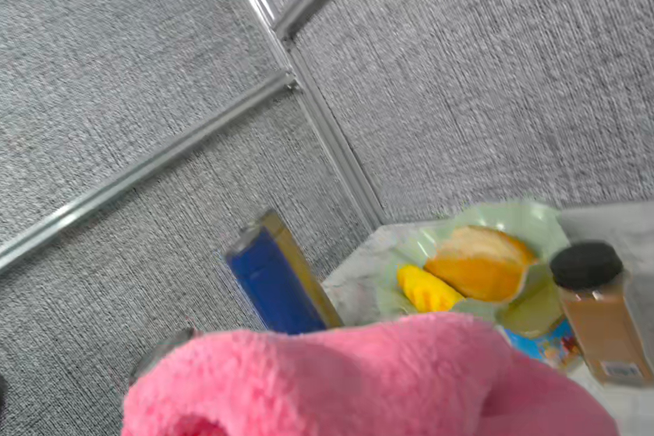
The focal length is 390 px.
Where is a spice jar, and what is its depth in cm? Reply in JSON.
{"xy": [587, 269], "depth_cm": 28.7}
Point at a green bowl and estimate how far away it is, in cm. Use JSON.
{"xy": [526, 218], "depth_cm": 49.0}
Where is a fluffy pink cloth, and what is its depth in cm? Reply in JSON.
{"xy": [335, 425], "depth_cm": 6.0}
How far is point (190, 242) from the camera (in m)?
0.765
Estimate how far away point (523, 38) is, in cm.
52.0
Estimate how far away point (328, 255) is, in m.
0.880
